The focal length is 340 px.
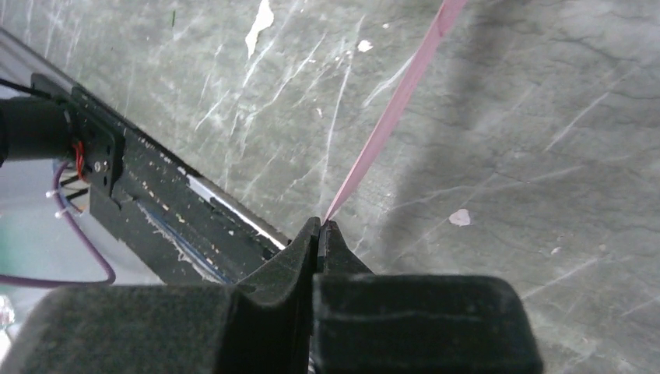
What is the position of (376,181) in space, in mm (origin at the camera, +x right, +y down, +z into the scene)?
(23, -2, 196)

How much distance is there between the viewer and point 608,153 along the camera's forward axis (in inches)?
5.44

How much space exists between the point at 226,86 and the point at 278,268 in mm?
198

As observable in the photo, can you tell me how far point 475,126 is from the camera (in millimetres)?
164

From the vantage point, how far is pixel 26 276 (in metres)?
0.545

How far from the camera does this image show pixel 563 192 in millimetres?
148

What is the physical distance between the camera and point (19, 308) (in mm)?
586

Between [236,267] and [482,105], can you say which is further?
[236,267]

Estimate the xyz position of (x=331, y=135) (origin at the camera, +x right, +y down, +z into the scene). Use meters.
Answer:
(-0.003, -0.031, 0.207)

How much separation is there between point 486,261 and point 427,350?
0.157 meters

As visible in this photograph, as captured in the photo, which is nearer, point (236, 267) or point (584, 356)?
point (584, 356)

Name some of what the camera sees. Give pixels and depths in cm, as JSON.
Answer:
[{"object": "strap", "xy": [389, 117], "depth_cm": 18.4}]

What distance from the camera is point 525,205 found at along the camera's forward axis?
0.514ft

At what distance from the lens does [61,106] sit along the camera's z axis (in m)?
0.354

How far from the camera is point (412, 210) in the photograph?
0.187m

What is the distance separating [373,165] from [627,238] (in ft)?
0.392

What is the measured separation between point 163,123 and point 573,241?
0.308 meters
